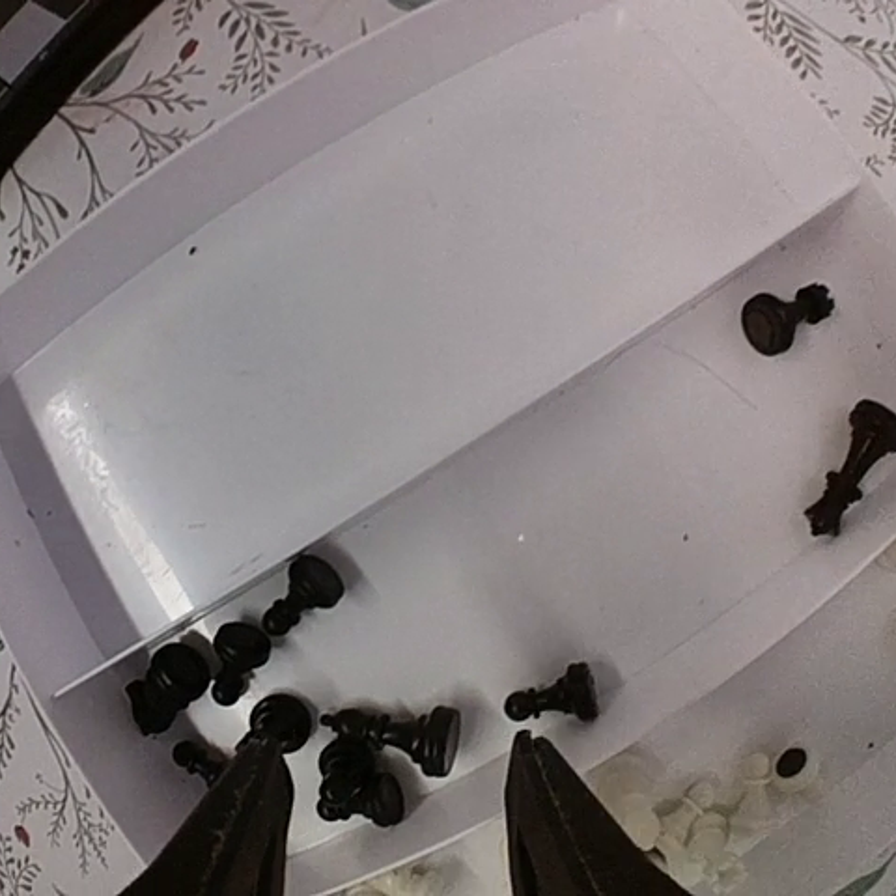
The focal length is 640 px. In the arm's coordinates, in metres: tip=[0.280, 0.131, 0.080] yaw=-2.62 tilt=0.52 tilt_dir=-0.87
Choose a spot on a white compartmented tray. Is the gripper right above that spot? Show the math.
White compartmented tray: at (508, 187)
Going straight down, the gripper lands at: (420, 656)
Gap right in the picture ≈ 0.029 m
Gap up in the picture ≈ 0.130 m
Picture right, in the arm's axes = (cos(yaw), sin(yaw)) = (cos(-2.62), sin(-2.62)) = (-0.867, -0.498)
Picture up, in the arm's axes = (-sin(yaw), cos(yaw)) = (0.498, -0.867)
Move = gap right · picture right + gap up · picture up = 0.029 · (-0.867, -0.498) + 0.130 · (0.498, -0.867) = (0.040, -0.127) m
New position = tip + move = (0.280, 0.131) + (0.040, -0.127) = (0.320, 0.004) m
Length of the move = √(0.040² + (-0.127)²) = 0.133 m
Lined up (within 0.02 m)? 0.133 ≥ 0.02, so no
